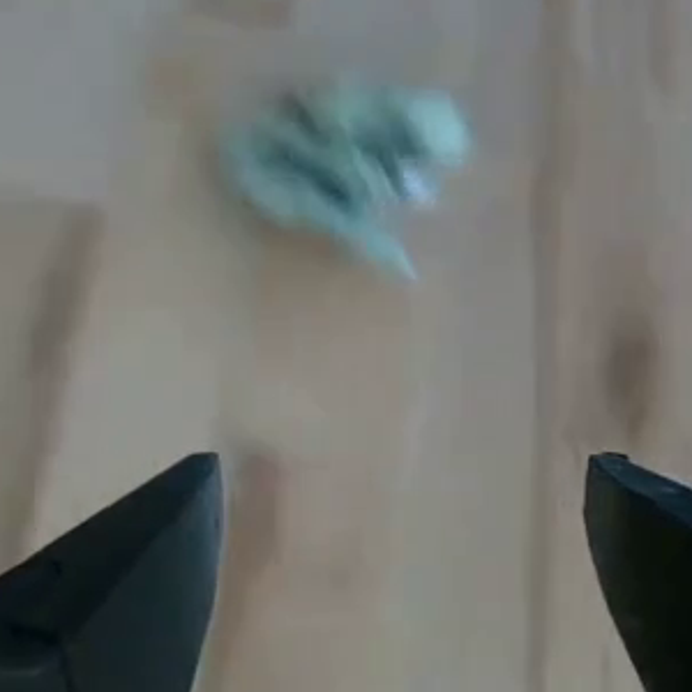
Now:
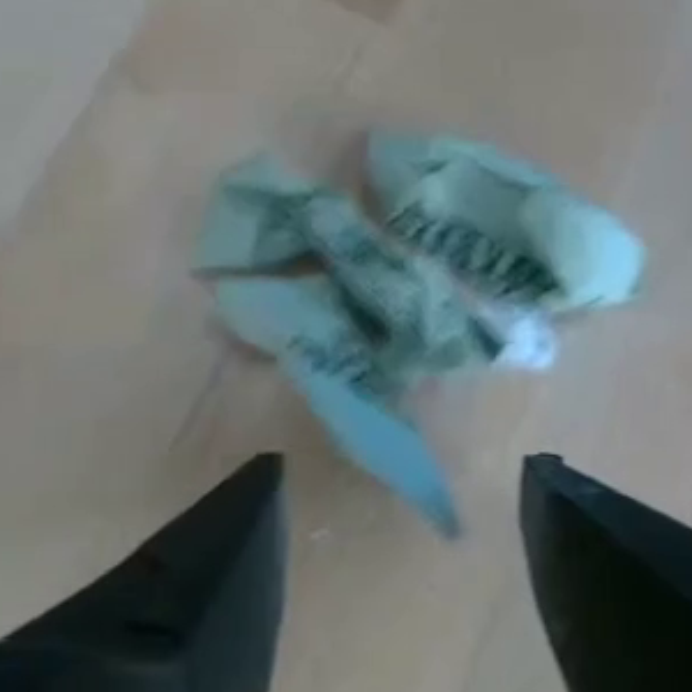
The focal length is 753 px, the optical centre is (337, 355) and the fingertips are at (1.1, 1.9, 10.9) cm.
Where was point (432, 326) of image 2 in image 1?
[367, 182]
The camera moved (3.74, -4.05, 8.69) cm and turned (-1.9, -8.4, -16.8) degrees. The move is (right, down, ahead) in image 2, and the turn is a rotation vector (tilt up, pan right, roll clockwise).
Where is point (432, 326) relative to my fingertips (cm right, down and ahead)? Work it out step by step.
In image 1: (367, 182)
Lens distortion: small
Without the rotation = (367, 182) rotated by (1.9, 8.4, 16.8) degrees = (533, 185)
Disparity in y = 185 − 326 = -141 px
Pixels from centre = 185 − 355 = -170 px
Depth = (focal length × move down − pixels from centre × move ahead) / disparity = (753 × (-4.05) − (-170) × 8.69) / (-141) = (-3049.65 − (-1477.3)) / (-141) = -1572.35 / (-141) = 11.2 cm
Right of the camera = (x − centre x) × depth / focal length = (432 − 337) × 11.2 / 753 = 1.4 cm
Down from the camera = (y − centre y) × depth / focal length = (326 − 355) × 11.2 / 753 = -0.4 cm
From the fingertips = (right, down, depth) − fingertips = (1.4, -0.4, 11.2) − (1.1, 1.9, 10.9) = (0.3, -2.3, 0.3) cm
Between the fingers? no
